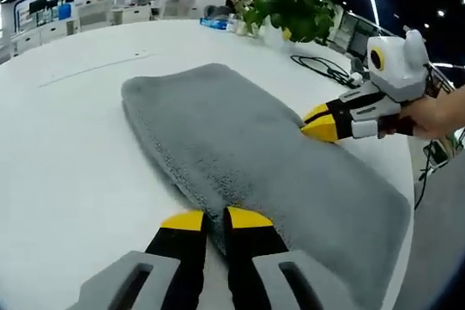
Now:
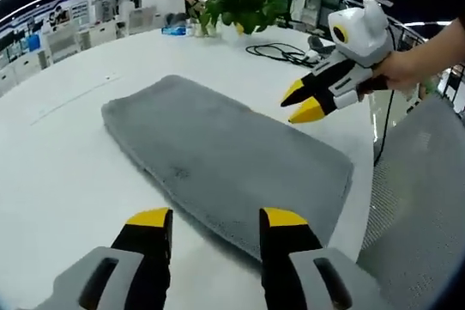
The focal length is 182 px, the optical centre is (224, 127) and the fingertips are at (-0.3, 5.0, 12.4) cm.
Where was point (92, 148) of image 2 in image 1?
[103, 125]
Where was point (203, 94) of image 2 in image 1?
[249, 90]
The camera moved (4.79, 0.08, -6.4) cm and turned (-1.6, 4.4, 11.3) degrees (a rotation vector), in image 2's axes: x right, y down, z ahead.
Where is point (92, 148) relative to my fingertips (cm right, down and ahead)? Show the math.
Same point in image 1: (103, 125)
Lens distortion: too large to triangulate
Depth ~ 21.3 cm
Right of the camera ~ -19.2 cm
Down from the camera ~ 3.2 cm
From the fingertips = (right, down, depth) - fingertips = (-19.2, 3.2, 21.3) - (-0.3, 5.0, 12.4) = (-18.9, -1.8, 8.9) cm
Would the fingertips close on that exact spot? no
